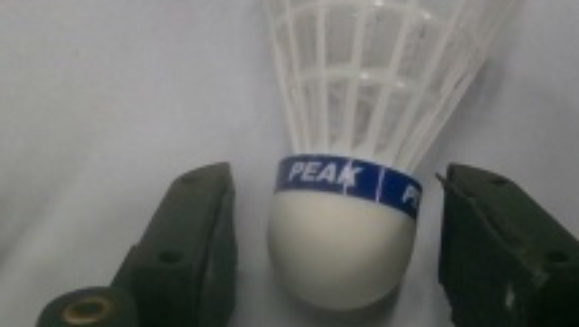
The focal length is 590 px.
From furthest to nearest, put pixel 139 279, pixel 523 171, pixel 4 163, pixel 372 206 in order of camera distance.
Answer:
pixel 523 171
pixel 4 163
pixel 372 206
pixel 139 279

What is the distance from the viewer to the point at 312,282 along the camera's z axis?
94mm

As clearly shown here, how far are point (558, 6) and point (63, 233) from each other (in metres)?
0.14

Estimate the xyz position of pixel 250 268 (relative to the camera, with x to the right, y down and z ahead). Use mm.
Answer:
(-7, 20, 110)

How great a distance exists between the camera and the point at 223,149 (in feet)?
0.40

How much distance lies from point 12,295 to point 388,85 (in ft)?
0.24

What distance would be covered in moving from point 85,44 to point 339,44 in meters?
0.06

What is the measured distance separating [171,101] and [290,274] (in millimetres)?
50

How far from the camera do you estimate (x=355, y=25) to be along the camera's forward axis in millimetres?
96

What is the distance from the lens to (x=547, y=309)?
0.07m

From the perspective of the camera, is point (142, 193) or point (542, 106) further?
point (542, 106)

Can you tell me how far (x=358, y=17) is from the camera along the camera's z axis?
96 mm

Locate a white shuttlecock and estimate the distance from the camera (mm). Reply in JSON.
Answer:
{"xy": [393, 55], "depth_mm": 96}

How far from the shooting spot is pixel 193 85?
128 millimetres

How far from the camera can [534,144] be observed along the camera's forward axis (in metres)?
0.14

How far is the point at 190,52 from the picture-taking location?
133 mm

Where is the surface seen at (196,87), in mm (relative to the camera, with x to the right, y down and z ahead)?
(-20, -16, 128)

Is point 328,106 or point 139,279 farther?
point 328,106
